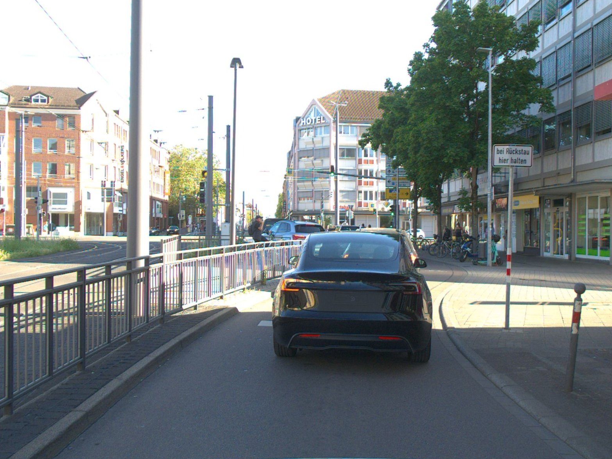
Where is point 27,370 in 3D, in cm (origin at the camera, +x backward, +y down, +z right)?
(-482, 102, -212)

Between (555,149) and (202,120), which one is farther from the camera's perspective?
(555,149)

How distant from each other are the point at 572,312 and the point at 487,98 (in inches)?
702

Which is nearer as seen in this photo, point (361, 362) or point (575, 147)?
point (361, 362)

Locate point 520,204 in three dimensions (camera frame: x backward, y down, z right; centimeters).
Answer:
(-3172, -121, 1085)

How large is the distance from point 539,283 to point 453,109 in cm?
1485

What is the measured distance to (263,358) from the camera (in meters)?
7.36

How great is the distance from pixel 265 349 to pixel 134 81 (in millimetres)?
4564

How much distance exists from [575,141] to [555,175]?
2683 mm

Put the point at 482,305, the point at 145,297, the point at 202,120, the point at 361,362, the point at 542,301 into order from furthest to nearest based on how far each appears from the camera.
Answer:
the point at 202,120
the point at 542,301
the point at 482,305
the point at 145,297
the point at 361,362

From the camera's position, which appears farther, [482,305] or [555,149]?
[555,149]

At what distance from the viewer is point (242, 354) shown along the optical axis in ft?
24.8

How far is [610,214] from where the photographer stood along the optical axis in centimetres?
2607

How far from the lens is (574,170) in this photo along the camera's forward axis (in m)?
29.3

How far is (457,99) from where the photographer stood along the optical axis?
27.2 m

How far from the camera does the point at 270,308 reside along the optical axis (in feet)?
37.8

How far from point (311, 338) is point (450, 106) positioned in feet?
74.0

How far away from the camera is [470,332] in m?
9.14

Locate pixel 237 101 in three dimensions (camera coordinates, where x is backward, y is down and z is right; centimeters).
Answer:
(-1293, -251, -142)

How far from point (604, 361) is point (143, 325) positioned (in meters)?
5.48

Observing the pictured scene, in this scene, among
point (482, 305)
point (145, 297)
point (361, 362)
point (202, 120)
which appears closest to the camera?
point (361, 362)

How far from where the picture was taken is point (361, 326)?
6.58 meters

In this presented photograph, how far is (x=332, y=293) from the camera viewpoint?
6314mm
